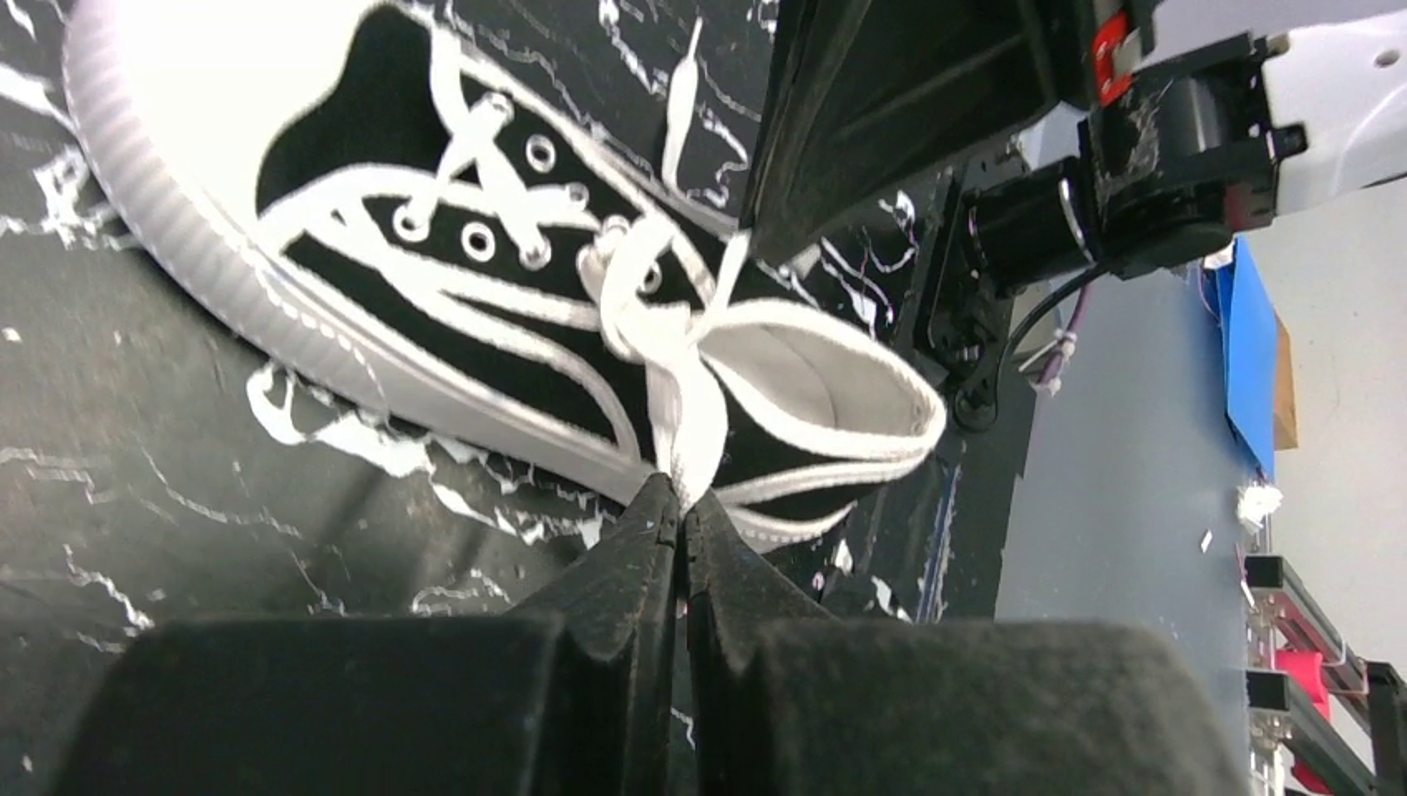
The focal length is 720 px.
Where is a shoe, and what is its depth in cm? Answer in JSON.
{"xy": [397, 223], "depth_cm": 16.8}
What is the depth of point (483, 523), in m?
0.213
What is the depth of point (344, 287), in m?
0.164
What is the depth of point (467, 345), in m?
0.175
